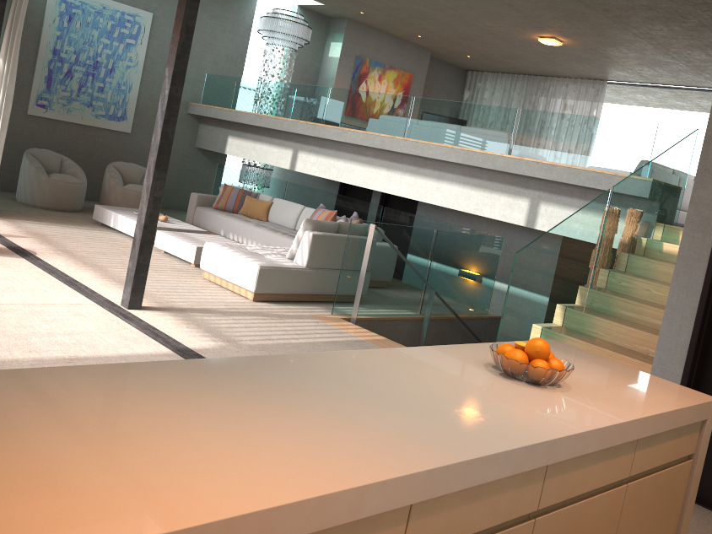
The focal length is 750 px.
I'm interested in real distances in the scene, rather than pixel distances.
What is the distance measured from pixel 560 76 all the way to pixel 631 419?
15.0 m

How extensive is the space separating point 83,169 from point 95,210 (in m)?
2.35

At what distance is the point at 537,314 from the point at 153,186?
10.8 feet

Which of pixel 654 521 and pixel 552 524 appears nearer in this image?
pixel 552 524

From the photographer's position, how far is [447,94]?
17.9 meters

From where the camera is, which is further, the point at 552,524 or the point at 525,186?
the point at 525,186

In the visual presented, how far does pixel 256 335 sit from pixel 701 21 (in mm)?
7495

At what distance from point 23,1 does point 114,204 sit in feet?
11.0

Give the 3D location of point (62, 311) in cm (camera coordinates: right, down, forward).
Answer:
(-224, 34, 578)

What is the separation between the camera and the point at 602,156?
784 centimetres

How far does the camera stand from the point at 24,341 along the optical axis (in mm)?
4933

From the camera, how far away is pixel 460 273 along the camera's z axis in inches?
349

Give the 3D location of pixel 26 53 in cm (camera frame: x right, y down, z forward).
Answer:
(-498, -322, 1110)

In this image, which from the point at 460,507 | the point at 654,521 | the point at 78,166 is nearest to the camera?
the point at 460,507

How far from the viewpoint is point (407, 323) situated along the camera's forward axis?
8.21 meters

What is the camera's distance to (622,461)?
8.55ft

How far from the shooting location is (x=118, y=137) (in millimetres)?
12446

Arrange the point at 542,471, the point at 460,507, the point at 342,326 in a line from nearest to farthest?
the point at 460,507
the point at 542,471
the point at 342,326

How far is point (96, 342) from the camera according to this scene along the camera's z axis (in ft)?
17.1

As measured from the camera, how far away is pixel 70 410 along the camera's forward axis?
1.69 metres

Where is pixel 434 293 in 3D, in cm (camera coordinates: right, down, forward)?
(86, 28, 822)

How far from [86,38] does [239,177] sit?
11.3ft
